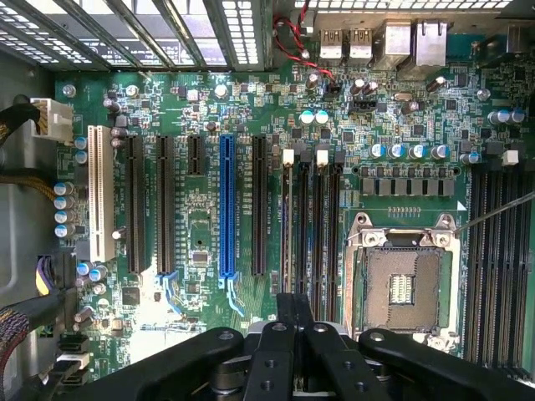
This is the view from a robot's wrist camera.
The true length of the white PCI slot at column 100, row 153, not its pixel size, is 8.5 centimeters.
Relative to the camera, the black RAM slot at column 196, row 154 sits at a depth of 21.0 centimeters.
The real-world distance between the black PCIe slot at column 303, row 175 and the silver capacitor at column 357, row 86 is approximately 6.3 centimeters.
